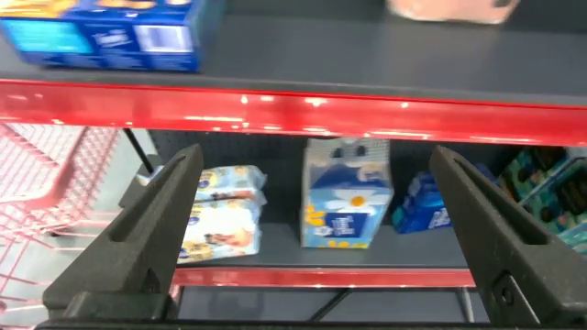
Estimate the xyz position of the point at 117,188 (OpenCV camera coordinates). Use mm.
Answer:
(-726, 96, 1237)

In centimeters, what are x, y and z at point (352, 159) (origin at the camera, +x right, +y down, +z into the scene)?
(9.2, -0.9, 48.9)

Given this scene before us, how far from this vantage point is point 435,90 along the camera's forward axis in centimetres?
28.4

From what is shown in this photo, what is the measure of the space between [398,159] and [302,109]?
0.55 m

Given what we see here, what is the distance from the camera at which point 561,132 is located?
293 mm

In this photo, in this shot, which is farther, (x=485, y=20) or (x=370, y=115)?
(x=485, y=20)

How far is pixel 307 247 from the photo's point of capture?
61.6 cm

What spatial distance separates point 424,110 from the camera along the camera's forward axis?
28.4cm

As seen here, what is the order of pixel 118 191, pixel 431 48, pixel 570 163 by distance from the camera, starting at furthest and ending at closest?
pixel 118 191
pixel 570 163
pixel 431 48

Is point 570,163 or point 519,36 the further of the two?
point 570,163

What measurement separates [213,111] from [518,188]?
718 mm

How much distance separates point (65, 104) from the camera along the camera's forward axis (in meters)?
0.28

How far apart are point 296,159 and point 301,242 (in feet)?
0.75

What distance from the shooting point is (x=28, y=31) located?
253 millimetres

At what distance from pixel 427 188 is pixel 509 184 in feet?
1.03

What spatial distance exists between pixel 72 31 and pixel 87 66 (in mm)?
32

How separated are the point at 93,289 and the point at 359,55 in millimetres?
311

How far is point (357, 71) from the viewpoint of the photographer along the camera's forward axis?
0.30m

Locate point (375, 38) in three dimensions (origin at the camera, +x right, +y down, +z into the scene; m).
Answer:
(0.092, -0.146, 0.349)

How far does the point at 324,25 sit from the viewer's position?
0.37m

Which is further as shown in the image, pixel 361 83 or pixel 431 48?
pixel 431 48

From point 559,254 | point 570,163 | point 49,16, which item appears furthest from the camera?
point 570,163

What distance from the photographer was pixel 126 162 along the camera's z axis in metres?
1.31
